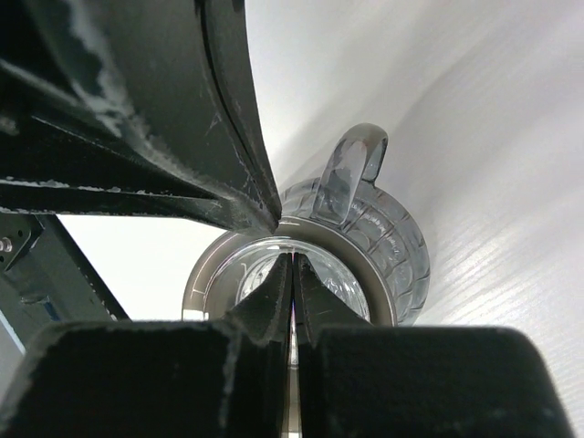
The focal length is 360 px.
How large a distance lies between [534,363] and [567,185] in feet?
0.63

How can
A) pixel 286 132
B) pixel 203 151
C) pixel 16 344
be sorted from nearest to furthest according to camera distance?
pixel 203 151
pixel 286 132
pixel 16 344

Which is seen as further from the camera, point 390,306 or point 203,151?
point 390,306

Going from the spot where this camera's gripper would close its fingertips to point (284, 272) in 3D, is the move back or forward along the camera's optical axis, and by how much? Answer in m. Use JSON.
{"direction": "back", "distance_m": 0.032}

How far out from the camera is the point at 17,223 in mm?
320

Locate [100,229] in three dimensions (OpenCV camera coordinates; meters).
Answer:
(-0.165, 0.007, 0.300)

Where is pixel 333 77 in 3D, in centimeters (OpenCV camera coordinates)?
(2.3, -8.7, 21.5)

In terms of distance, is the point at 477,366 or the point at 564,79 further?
the point at 564,79

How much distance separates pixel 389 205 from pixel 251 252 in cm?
9.2

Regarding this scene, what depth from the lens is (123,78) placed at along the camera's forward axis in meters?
0.04

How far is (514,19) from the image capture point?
18.0 centimetres

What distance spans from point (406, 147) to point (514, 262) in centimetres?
8.7

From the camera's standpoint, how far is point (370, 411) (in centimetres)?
3.0

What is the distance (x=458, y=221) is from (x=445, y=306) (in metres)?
0.05

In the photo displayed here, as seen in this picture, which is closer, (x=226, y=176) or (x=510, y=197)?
(x=226, y=176)

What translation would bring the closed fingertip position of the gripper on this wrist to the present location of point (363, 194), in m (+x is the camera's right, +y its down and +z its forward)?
(0.036, -0.031, 0.036)

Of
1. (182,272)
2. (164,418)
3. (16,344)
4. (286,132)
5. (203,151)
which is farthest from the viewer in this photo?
(16,344)

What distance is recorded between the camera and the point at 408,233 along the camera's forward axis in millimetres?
197

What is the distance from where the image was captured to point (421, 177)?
8.07 inches

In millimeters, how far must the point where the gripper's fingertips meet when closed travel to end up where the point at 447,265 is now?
106

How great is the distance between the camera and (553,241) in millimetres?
186

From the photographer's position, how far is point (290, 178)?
233 millimetres

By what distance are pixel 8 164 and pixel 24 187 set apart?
0.02m

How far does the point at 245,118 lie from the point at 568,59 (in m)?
0.18

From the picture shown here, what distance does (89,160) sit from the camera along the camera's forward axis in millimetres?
74

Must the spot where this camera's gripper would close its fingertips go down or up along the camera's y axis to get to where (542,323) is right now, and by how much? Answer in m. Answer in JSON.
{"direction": "down", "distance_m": 0.039}

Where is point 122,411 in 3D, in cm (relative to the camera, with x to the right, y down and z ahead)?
(-1.5, 1.6, 3.0)
